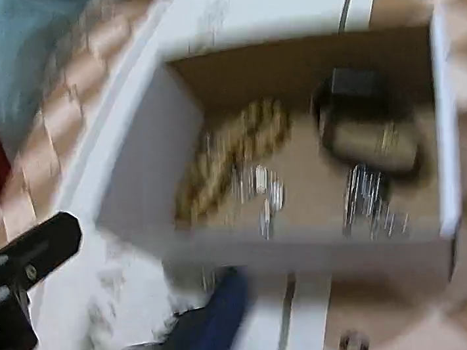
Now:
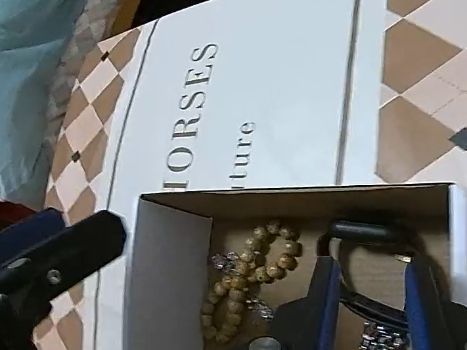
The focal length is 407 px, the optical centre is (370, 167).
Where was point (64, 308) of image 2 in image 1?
[24, 227]
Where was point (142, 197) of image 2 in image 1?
[162, 57]
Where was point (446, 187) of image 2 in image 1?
[428, 21]
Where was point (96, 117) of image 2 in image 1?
[100, 66]
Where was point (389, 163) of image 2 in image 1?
hidden
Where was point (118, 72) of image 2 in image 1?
[130, 30]
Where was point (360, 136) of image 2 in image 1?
hidden
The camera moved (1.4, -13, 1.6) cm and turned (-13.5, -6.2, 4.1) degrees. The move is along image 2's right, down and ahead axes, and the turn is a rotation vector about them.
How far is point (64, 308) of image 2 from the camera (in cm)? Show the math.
Same point in image 1: (24, 227)
Lens distortion: too large to triangulate
Depth ≈ 29.6 cm
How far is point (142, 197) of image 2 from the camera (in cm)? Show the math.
Same point in image 1: (162, 57)
Lens distortion: too large to triangulate
Depth ≈ 20.2 cm
